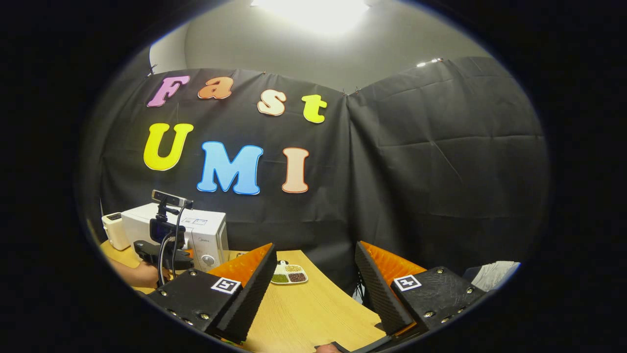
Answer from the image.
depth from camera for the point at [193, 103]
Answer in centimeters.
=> 62.9 centimeters
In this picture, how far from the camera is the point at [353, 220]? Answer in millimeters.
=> 916 millimeters
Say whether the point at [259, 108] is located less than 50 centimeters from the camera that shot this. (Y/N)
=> N
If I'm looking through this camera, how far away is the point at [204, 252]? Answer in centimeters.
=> 34.1 centimeters
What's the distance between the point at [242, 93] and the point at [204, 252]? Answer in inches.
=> 39.4 inches
